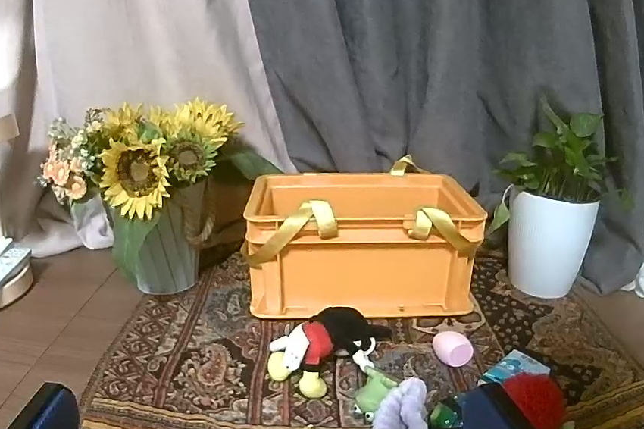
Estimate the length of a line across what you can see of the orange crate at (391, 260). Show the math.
Actual span ≈ 28.0 cm
Edge pixels: (244, 246), (476, 245)
Span in pixels = √((476 - 244)² + (246 - 245)²) = 232 px
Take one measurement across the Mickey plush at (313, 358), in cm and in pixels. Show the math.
Actual span ≈ 11.9 cm
Edge pixels: (278, 381), (370, 324)
Span in pixels = √((370 - 278)² + (381 - 324)²) = 108 px
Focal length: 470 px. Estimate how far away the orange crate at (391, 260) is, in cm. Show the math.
Distance from the camera = focal length × actual span / span in pixels = 470 × 28.0 / 232 = 56.7 cm
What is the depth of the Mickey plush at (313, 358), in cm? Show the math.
Distance from the camera = focal length × actual span / span in pixels = 470 × 11.9 / 108 = 51.8 cm
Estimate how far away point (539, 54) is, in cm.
56.0
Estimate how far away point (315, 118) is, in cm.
70.6
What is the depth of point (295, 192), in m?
0.695
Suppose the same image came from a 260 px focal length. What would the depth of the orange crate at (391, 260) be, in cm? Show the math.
Distance from the camera = focal length × actual span / span in pixels = 260 × 28.0 / 232 = 31.4 cm
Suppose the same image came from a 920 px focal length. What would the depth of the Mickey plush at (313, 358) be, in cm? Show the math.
Distance from the camera = focal length × actual span / span in pixels = 920 × 11.9 / 108 = 101.4 cm
